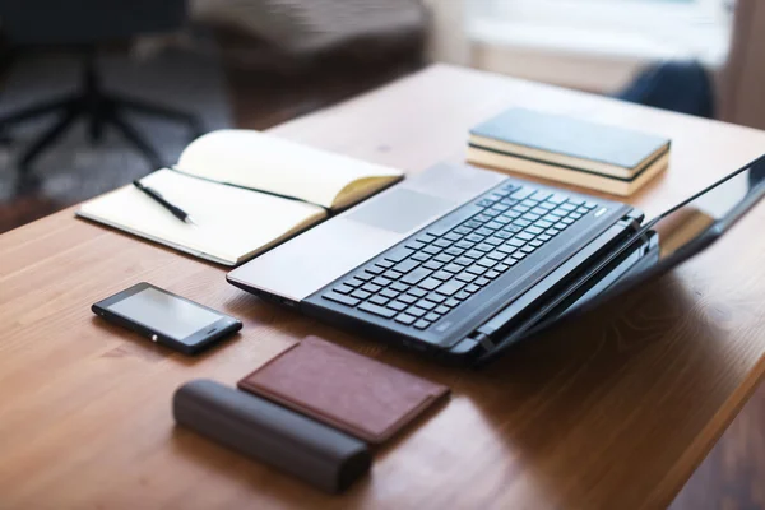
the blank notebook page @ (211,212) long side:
23 cm
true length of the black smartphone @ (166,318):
12 cm
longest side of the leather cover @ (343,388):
14 cm
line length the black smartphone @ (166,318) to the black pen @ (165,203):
21 cm
